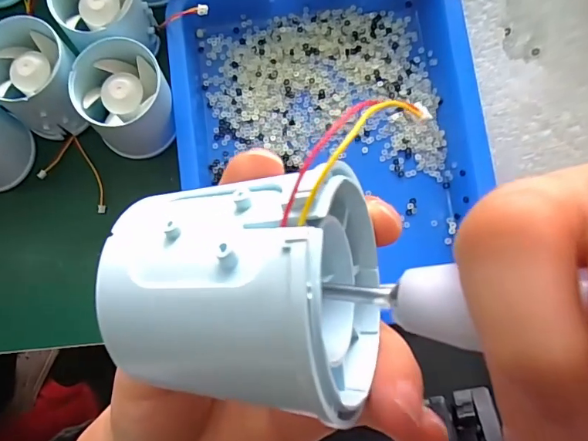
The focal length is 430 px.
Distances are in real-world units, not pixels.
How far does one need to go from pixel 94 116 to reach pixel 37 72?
40mm

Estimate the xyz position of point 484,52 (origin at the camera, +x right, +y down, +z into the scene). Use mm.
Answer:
(108, -98, 275)

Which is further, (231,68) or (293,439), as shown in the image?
(231,68)

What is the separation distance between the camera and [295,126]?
0.28m

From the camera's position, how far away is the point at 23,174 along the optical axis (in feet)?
0.85

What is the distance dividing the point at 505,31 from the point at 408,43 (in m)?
0.05

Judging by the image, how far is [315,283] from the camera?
0.243ft

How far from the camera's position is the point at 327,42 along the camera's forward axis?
290 mm

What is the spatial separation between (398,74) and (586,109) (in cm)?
10.4

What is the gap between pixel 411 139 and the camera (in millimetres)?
283

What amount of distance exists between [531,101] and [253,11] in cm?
17.6

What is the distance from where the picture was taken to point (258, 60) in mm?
284

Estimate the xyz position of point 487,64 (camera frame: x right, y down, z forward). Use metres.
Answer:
(0.109, -0.091, 0.274)

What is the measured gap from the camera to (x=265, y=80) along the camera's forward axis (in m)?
0.28

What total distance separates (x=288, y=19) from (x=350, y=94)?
6.6 centimetres

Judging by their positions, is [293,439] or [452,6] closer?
[293,439]

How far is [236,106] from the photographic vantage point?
0.28 metres

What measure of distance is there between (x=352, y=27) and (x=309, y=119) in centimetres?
6.8

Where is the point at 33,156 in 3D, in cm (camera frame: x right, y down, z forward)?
(-17.4, -4.3, 26.6)

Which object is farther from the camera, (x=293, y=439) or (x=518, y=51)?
(x=518, y=51)

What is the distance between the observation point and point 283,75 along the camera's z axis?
0.28 meters
